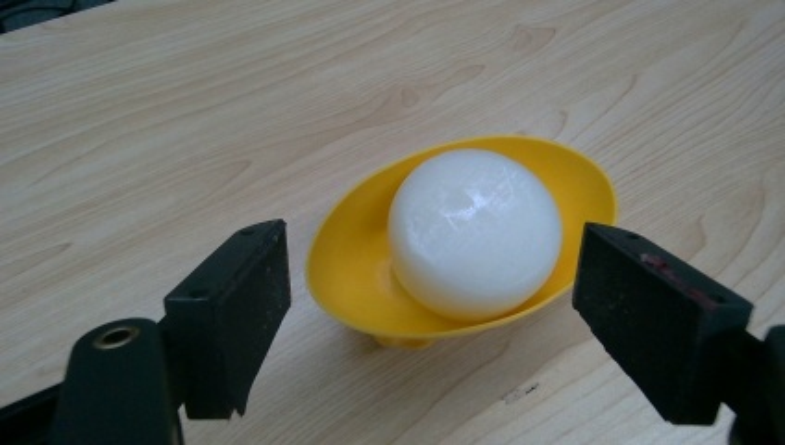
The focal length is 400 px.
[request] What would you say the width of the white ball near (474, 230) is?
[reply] 2.5 inches
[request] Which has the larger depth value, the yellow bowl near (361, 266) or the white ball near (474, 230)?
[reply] the yellow bowl
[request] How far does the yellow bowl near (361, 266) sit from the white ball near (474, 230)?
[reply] 2.1 inches
